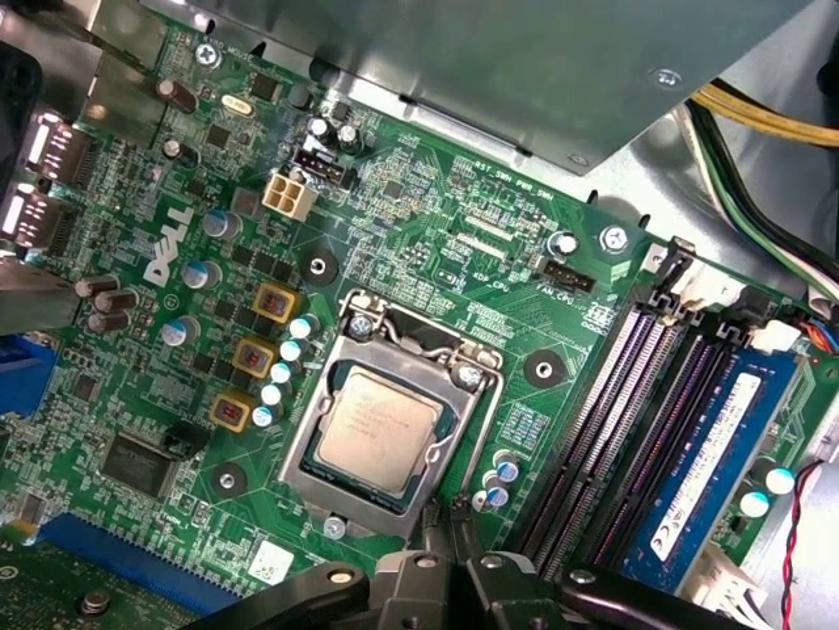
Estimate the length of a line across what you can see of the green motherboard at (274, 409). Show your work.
True size ≈ 15.9 cm
Edges: (201, 577), (400, 123)
Apparent size = √((400 − 201)² + (577 − 123)²) = 496 px
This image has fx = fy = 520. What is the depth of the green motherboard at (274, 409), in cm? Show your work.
Depth = focal length × true size ÷ apparent size = 520 × 15.9 ÷ 496 = 16.7 cm
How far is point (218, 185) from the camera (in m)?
0.16
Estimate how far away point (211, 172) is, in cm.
15.9
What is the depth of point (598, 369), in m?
0.15
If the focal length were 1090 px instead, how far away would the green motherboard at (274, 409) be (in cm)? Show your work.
Depth = focal length × true size ÷ apparent size = 1090 × 15.9 ÷ 496 = 34.9 cm
